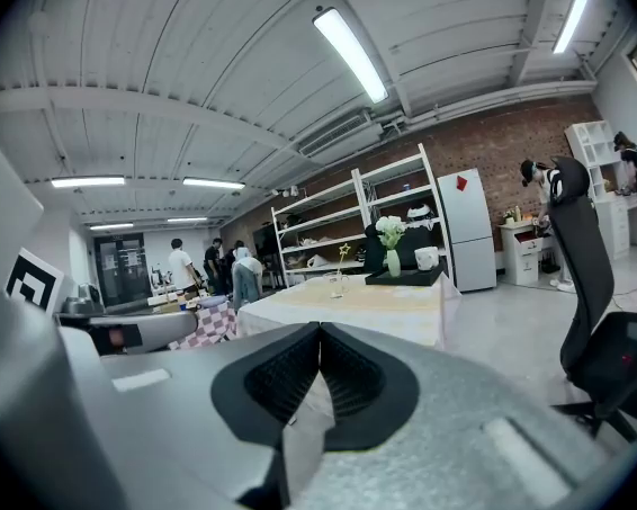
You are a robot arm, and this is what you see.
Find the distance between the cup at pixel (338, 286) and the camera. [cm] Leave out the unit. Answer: 67.9
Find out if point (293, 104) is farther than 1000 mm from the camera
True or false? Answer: True
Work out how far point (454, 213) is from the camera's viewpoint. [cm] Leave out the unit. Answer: 167.6
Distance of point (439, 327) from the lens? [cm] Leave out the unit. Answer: 32.2
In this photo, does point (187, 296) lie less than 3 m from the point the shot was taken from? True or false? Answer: True
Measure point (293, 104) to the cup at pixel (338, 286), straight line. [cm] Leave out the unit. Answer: 238.6
